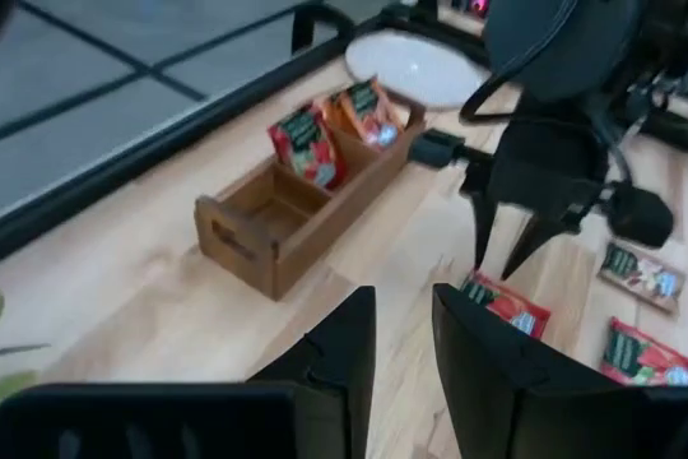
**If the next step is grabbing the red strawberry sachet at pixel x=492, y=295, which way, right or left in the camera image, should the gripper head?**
right

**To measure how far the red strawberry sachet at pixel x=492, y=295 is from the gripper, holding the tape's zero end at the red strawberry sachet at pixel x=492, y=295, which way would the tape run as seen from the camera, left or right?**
left

